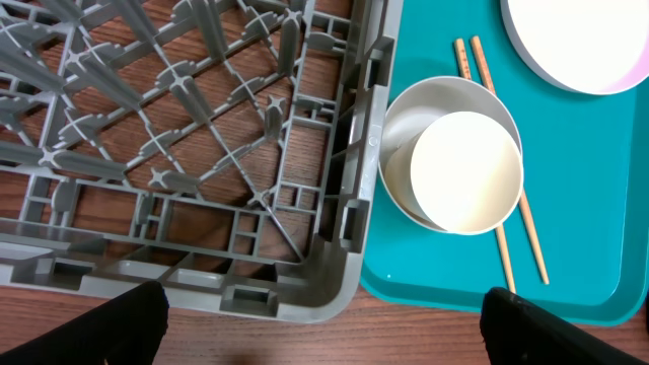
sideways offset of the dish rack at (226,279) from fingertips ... left: 0.058m
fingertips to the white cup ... 0.143m
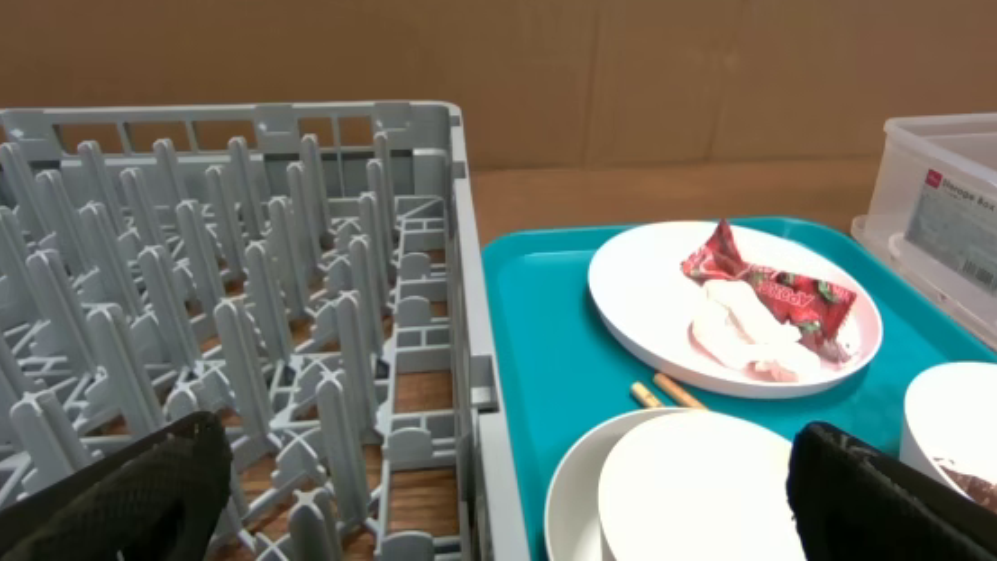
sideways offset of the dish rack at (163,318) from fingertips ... left: 0.190m
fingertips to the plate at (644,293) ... 0.315m
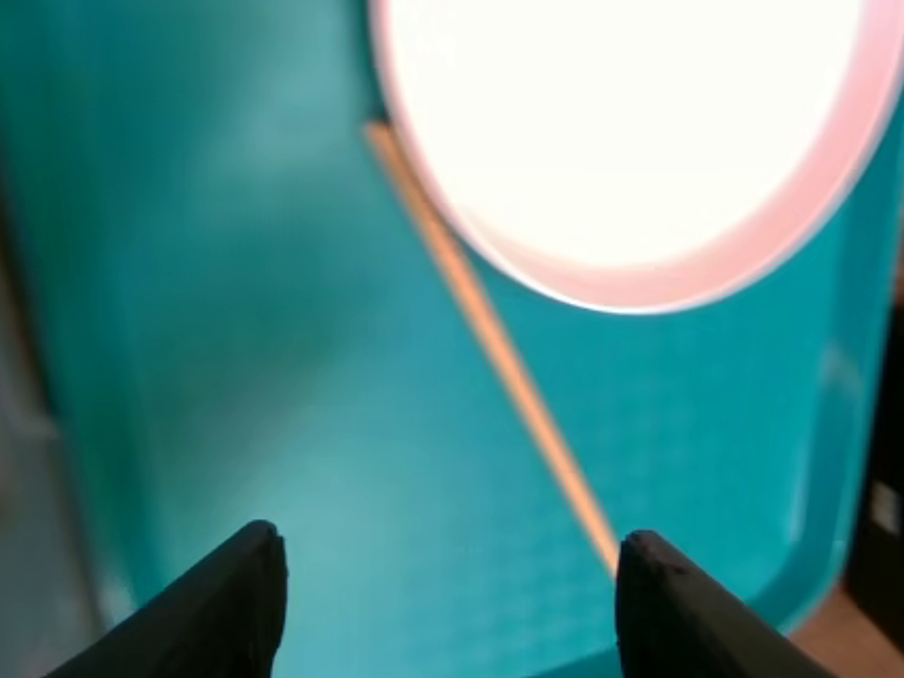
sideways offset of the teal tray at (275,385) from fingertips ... left: 0.056m
